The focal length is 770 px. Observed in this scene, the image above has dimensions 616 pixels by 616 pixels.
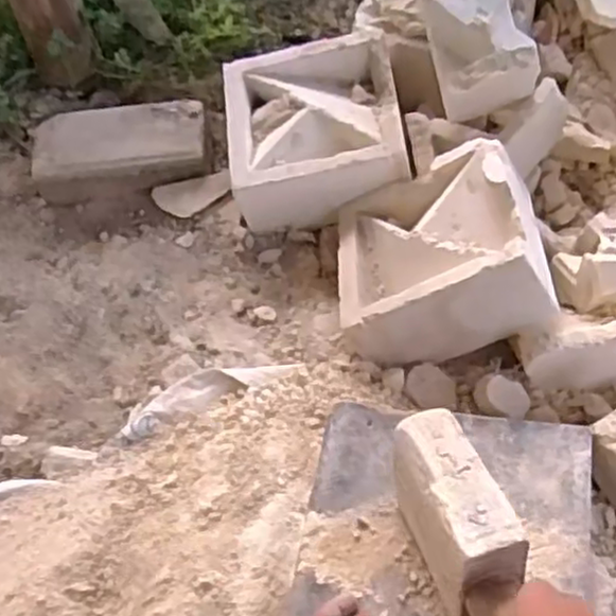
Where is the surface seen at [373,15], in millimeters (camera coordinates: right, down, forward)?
(86, -373, 1019)

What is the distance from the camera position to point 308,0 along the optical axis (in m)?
1.246

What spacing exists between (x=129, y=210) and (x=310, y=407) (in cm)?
39.5

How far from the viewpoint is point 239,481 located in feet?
2.277

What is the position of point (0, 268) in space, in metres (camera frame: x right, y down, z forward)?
(-0.368, -0.045, 0.969)

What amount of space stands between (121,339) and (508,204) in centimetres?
44.8

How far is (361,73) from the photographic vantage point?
3.134 feet

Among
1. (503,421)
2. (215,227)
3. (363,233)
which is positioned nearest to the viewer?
(503,421)

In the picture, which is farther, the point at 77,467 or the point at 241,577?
the point at 77,467

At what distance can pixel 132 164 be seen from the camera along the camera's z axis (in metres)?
0.975

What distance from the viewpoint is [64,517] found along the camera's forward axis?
2.388 ft

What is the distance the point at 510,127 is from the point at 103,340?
0.524 m

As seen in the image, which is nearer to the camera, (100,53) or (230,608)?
(230,608)

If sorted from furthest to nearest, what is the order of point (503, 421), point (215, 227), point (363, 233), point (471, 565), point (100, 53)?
point (100, 53)
point (215, 227)
point (363, 233)
point (503, 421)
point (471, 565)

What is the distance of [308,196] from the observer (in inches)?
34.97

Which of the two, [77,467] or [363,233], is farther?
[363,233]

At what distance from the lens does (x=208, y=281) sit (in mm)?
923

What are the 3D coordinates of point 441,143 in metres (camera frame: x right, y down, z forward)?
(0.160, -0.195, 0.929)

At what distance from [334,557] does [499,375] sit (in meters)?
0.248

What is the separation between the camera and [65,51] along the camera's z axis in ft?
3.386

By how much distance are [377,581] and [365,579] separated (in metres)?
0.011

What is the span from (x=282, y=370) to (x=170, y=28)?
574 mm

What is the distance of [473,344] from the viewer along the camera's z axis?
2.521ft
